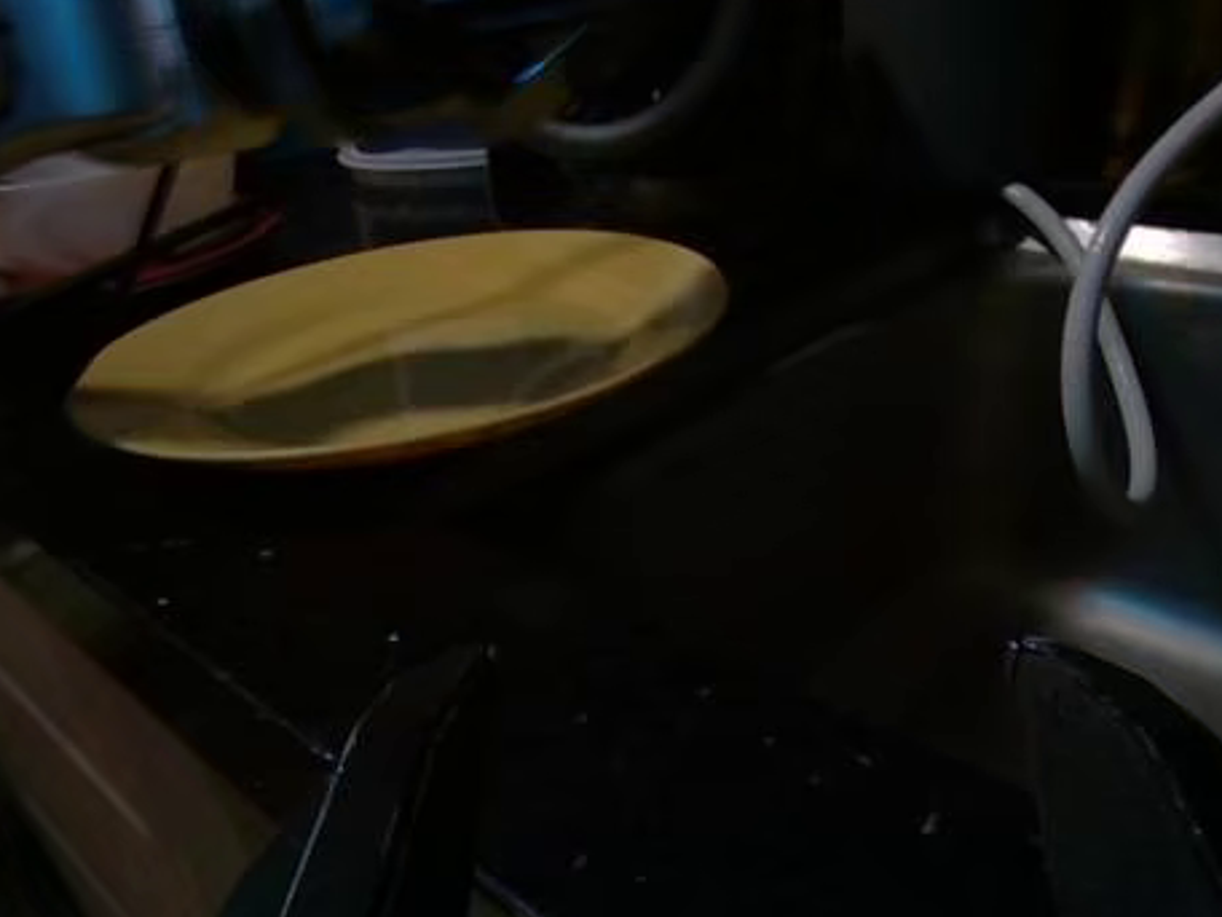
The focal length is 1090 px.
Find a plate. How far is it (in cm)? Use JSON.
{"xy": [405, 344], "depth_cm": 41.4}
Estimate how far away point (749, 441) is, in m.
0.443
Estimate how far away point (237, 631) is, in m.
0.230
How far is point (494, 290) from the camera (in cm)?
43.8
